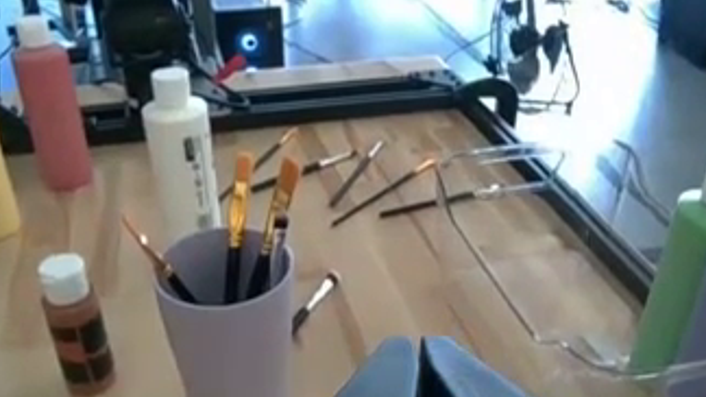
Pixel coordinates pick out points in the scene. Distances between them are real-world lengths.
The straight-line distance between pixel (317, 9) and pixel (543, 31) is 1.59 m.
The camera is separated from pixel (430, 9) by 3.95 m.
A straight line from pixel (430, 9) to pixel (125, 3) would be 3.38 m long.
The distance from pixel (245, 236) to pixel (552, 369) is 0.24 m.
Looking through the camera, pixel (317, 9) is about 3.94 m away.
